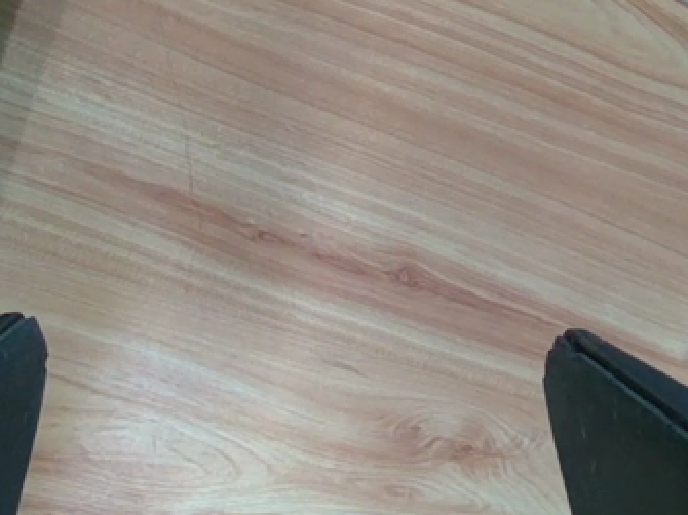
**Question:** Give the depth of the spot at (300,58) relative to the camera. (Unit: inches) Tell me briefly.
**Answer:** The depth is 11.5in.

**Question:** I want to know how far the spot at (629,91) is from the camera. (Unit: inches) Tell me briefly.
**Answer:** The camera is 13.2in from the spot at (629,91).

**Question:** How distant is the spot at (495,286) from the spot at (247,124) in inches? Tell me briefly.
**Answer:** About 4.3in.

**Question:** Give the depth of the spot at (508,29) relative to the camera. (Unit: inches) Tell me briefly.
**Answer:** About 12.4in from the camera.

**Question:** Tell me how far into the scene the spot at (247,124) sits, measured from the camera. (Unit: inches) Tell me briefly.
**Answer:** Roughly 11.4in.

